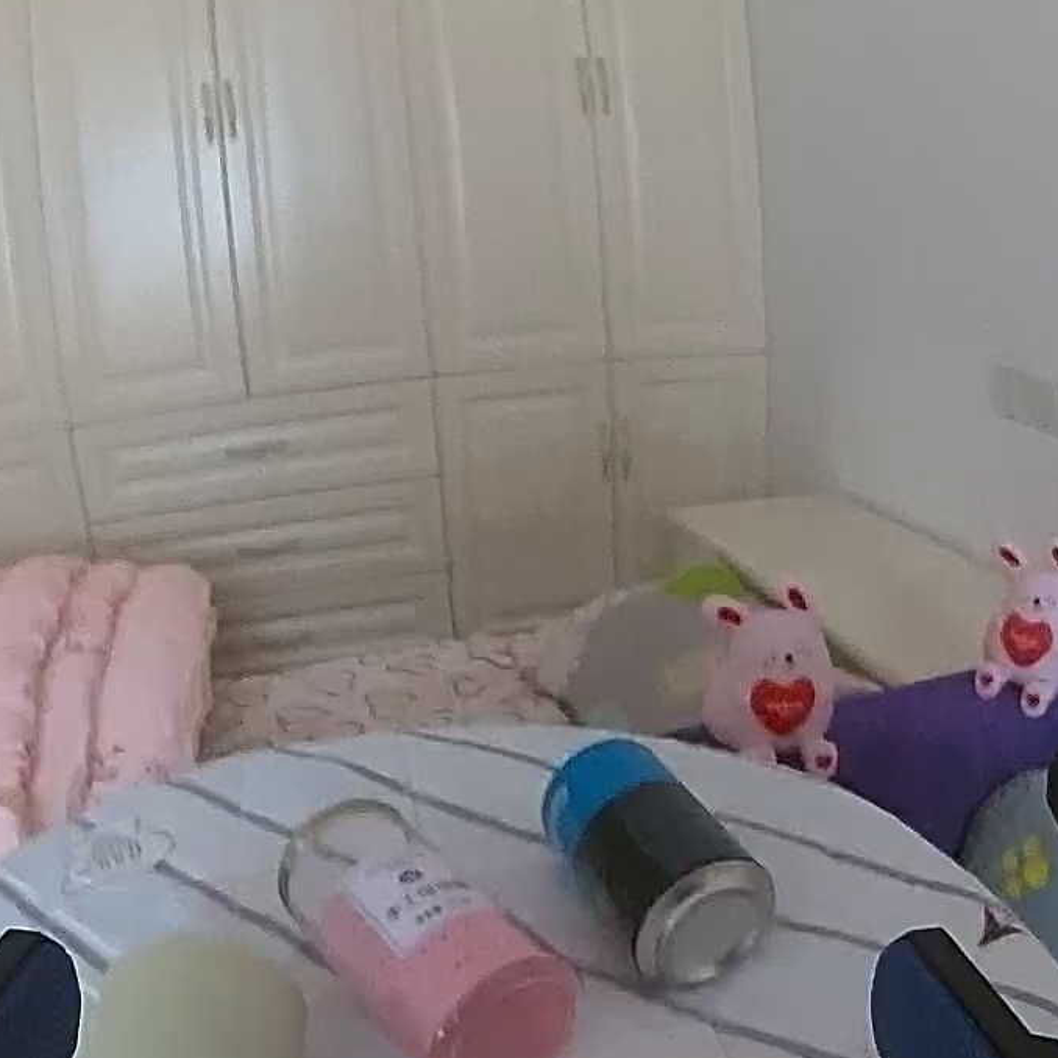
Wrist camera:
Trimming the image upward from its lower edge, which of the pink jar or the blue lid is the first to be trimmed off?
the pink jar

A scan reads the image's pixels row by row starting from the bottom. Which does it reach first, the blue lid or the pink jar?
the pink jar

